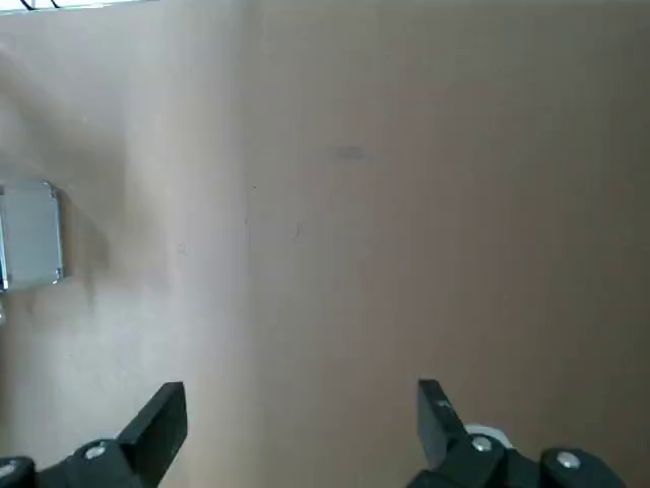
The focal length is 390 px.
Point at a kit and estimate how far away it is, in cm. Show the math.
Location: (31, 248)
Opposite edges: (31, 180), (31, 286)
Span in the image = 286 - 180 = 106 px
True span ≈ 15.8 cm
Distance from the camera = focal length × true span / span in the image = 390 × 15.8 / 106 = 58.1 cm
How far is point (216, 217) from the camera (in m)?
0.63
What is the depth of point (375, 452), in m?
0.65
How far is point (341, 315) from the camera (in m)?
0.64
